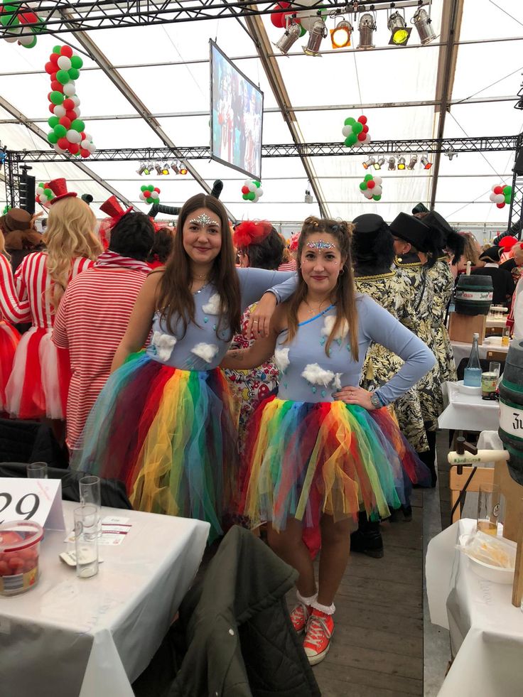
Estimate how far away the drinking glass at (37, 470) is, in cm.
157.9
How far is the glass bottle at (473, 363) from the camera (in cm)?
343.2
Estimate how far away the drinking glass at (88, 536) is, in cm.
135.4
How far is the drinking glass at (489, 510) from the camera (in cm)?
149.2
